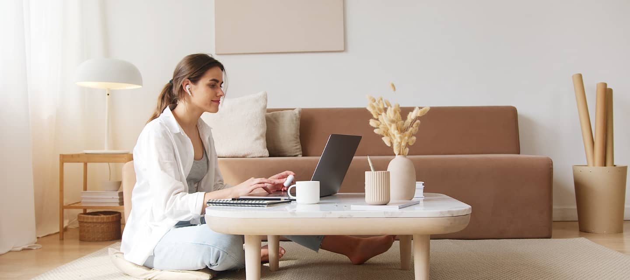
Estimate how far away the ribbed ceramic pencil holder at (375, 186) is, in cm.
148.6
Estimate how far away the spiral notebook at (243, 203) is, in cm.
149.2
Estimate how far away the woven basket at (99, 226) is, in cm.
302.9
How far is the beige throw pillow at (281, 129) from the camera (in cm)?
324.8
